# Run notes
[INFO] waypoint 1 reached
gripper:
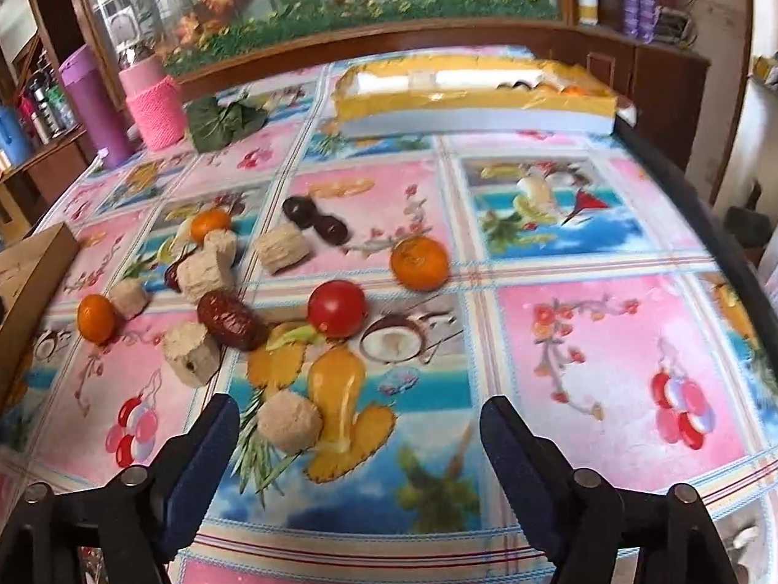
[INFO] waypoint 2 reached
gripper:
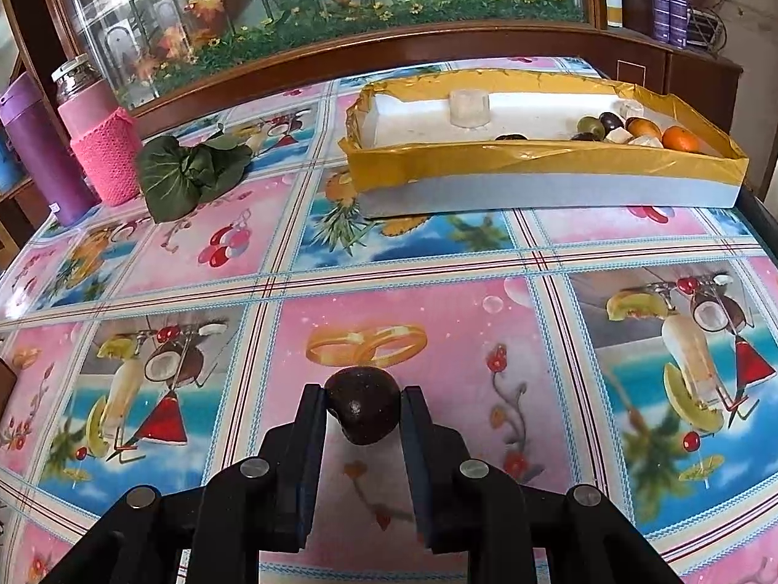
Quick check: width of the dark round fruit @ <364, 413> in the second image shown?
2.4 centimetres.

